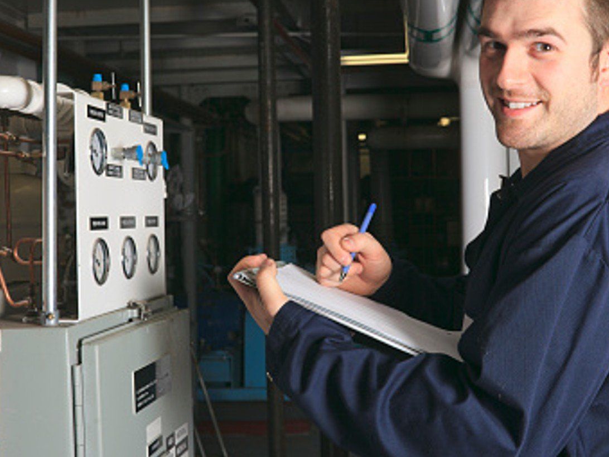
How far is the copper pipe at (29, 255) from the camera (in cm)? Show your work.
Endpoints: (11, 252), (41, 252)
Real span ≈ 7.3 cm
Apparent span = 41 - 11 = 30 px
Focal length ≈ 770 px
Depth = focal length · real span / apparent span = 770 · 7.3 / 30 = 187.4 cm
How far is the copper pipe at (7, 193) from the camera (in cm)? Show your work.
Endpoints: (7, 137), (7, 248)
Real span ≈ 28.9 cm
Apparent span = 248 - 137 = 111 px
Depth = focal length · real span / apparent span = 770 · 28.9 / 111 = 200.5 cm
